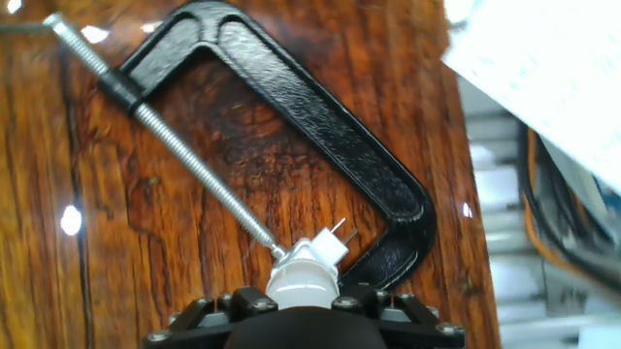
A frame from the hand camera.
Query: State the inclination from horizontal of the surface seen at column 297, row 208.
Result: 0°
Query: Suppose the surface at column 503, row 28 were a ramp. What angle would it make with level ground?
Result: 3°
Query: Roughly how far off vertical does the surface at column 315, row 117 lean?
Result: 87°
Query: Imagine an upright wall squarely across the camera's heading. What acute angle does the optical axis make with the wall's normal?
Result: 89°
